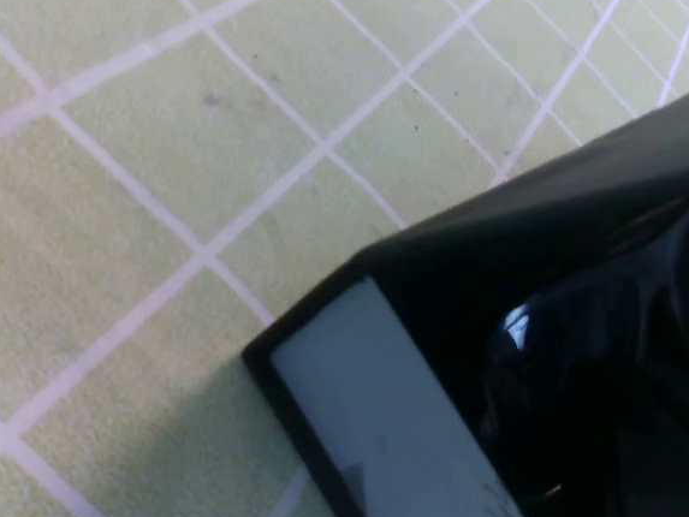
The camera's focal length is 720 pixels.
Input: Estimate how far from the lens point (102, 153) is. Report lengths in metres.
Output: 0.137
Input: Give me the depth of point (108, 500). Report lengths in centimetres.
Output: 10.8
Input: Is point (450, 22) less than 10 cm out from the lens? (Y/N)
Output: N
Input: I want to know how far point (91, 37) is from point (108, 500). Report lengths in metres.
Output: 0.093
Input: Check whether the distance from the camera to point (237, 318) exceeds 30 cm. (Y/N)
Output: N
